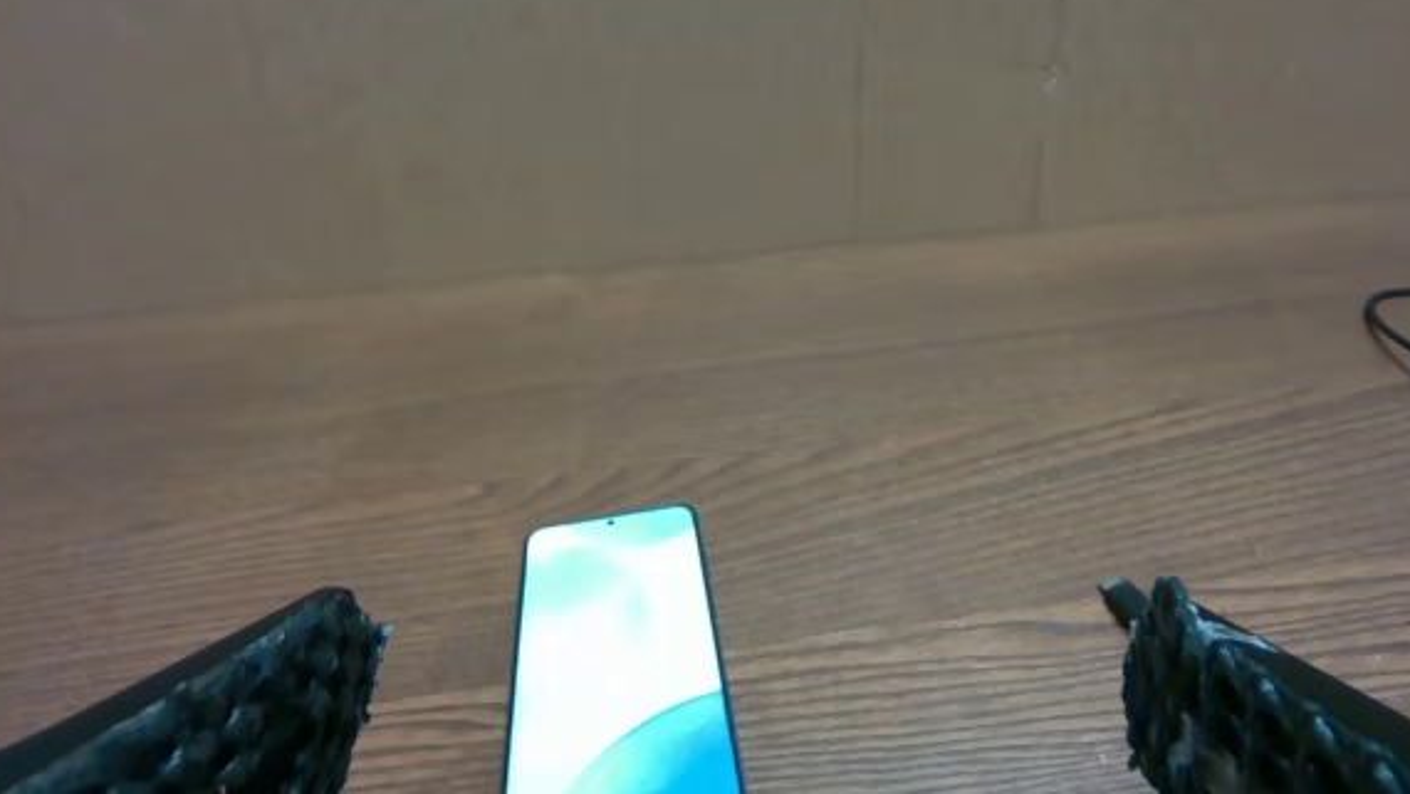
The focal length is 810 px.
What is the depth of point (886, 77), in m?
0.58
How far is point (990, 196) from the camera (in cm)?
63.9
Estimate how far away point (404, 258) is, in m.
0.60
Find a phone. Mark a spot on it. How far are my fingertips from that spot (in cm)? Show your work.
Where the fingertips would meet: at (753, 635), depth ≈ 9.5 cm
Phone: at (619, 711), depth ≈ 27.1 cm
Ahead = object depth - fingertip depth = 27.1 - 9.5 = 17.6 cm
Right of the fingertips ≈ -4.7 cm
Down from the fingertips ≈ 8.8 cm
Total distance = √(ahead² + right² + down²) = √(17.6² + (-4.7)² + 8.8²) = 20.2 cm
